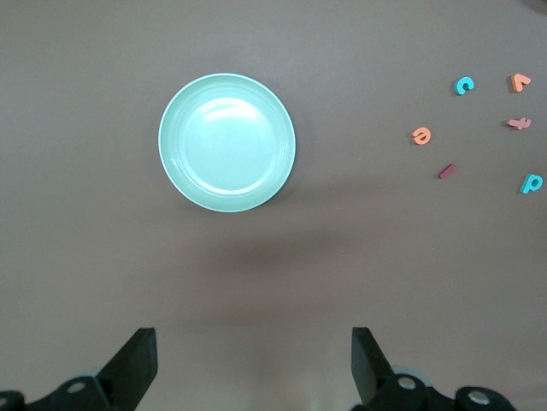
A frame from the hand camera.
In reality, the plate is 19.7 centimetres wide.
